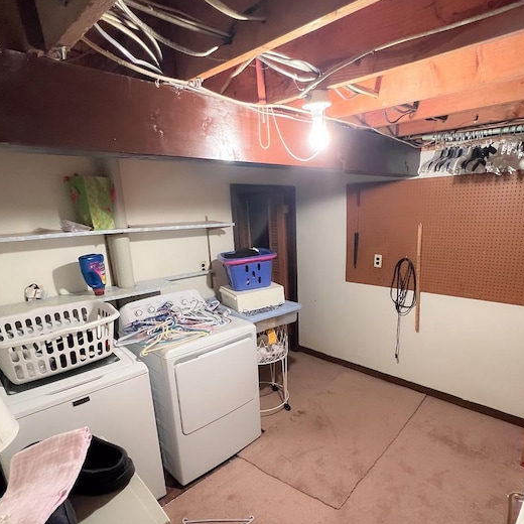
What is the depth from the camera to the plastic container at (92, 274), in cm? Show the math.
Edges: (89, 253), (97, 296)
True size across the line of sight ~ 28.4 cm
Size in pixels = sqrt((97 - 89)**2 + (296 - 253)**2) = 44 px
Focal length ~ 350 px
Depth = focal length * true size / size in pixels = 350 * 28.4 / 44 = 225.9 cm
